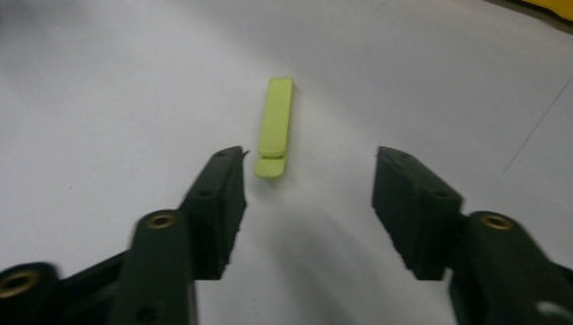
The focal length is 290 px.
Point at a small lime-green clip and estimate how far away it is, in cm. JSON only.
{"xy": [275, 126], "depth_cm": 14.3}
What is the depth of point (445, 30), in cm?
18.8
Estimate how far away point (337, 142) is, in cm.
14.8
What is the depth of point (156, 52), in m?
0.194
